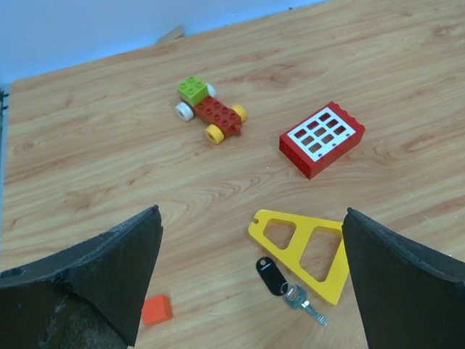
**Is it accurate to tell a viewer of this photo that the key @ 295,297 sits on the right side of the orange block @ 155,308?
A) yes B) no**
A)

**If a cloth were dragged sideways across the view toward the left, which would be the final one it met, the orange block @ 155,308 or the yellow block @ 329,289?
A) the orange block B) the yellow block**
A)

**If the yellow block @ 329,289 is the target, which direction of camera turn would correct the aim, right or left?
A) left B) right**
B)

